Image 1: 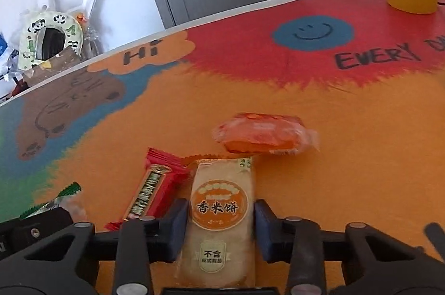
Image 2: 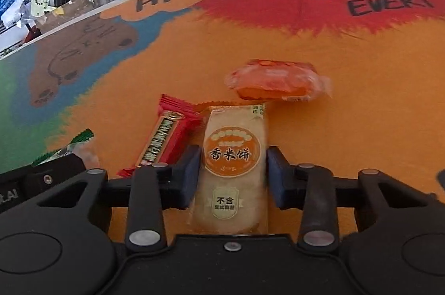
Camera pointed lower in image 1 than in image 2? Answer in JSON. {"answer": "no"}
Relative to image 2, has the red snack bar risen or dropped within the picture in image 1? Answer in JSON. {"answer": "dropped"}
